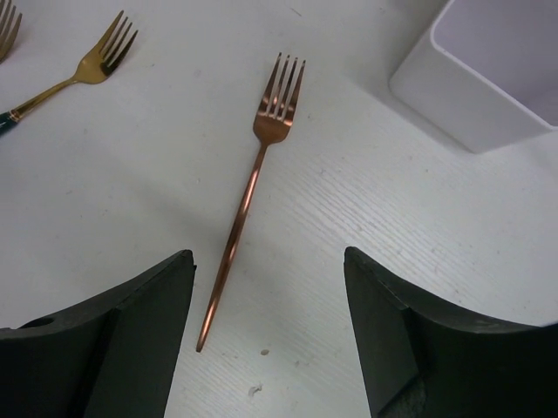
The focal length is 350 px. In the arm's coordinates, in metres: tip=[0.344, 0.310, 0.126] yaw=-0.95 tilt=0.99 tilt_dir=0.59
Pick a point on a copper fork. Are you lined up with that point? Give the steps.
Copper fork: pixel (277, 106)
Spot straight below the gripper: (267, 253)
Gap right in the image: about 0.008 m
Gap up in the image: about 0.106 m
Image right, in the arm's axes = (cos(yaw), sin(yaw)) = (cos(-0.95), sin(-0.95)) = (0.582, -0.813)
Image up, in the arm's axes = (-sin(yaw), cos(yaw)) = (0.813, 0.582)
Move = gap right * image right + gap up * image up = 0.008 * (0.582, -0.813) + 0.106 * (0.813, 0.582) = (0.091, 0.055) m
New position = tip + move = (0.344, 0.310) + (0.091, 0.055) = (0.435, 0.365) m
Distance to move = sqrt(0.091^2 + 0.055^2) = 0.106 m
Lined up (within 0.02 m)? 0.106 >= 0.02, so no
